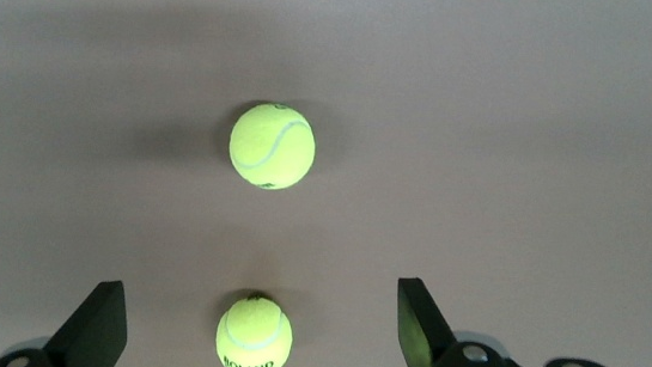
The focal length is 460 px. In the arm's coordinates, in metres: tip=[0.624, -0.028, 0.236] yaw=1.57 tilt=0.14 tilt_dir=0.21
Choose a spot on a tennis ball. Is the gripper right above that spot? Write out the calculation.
Tennis ball: at (272, 147)
Going straight down, the gripper lands at: (268, 133)
Error right in the image ≈ 0.003 m
Error up in the image ≈ -0.010 m
Image right, in the arm's axes = (cos(yaw), sin(yaw)) = (cos(1.57), sin(1.57)) = (0.001, 1.000)
Image up, in the arm's axes = (-sin(yaw), cos(yaw)) = (-1.000, 0.001)
Move = error right * image right + error up * image up = 0.003 * (0.001, 1.000) + (-0.010) * (-1.000, 0.001) = (0.010, 0.003) m
Target = tip + move = (0.624, -0.028) + (0.010, 0.003) = (0.634, -0.025) m
Distance to move = sqrt(0.010^2 + 0.003^2) = 0.010 m
Lined up (within 0.02 m)? 0.010 < 0.02, so yes
